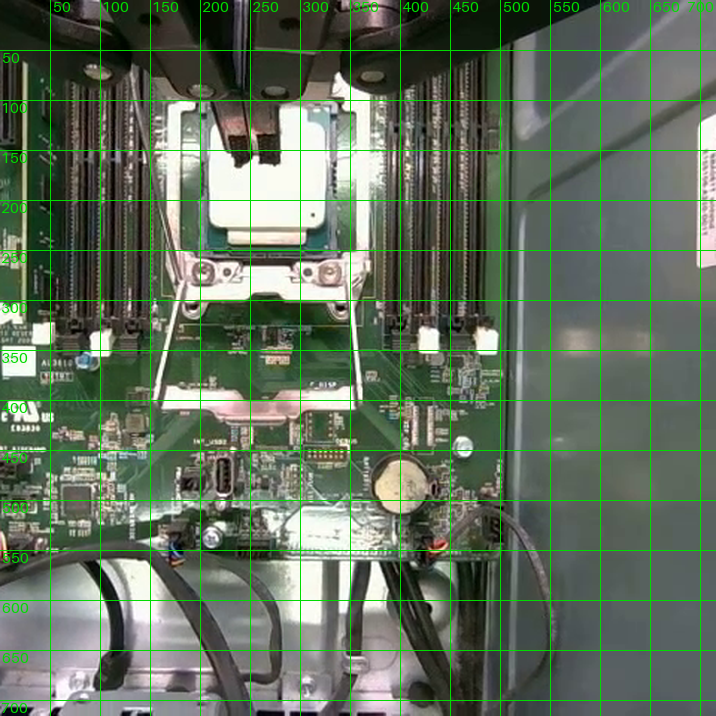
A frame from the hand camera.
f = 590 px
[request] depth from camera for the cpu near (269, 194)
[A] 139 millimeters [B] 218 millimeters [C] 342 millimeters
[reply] [B] 218 millimeters
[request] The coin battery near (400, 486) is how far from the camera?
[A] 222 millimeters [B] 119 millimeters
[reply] [A] 222 millimeters
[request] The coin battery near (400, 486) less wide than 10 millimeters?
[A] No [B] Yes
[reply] [A] No
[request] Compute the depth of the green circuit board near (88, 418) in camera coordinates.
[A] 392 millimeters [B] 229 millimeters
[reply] [B] 229 millimeters
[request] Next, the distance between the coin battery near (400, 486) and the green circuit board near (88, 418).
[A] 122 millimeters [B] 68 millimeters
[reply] [A] 122 millimeters
